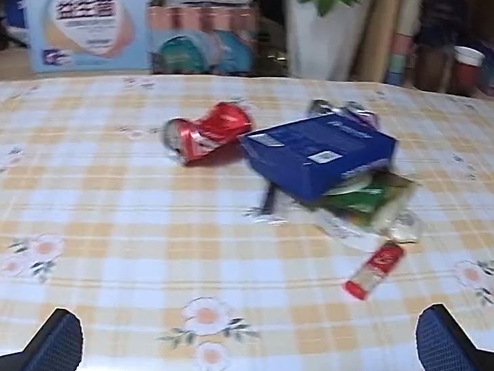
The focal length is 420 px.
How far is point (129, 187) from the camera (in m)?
0.453
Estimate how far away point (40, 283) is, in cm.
33.3
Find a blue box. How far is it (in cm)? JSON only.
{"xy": [307, 157], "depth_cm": 43.8}
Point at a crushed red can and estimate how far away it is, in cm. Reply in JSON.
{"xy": [190, 139], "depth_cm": 46.2}
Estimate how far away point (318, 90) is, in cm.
71.5
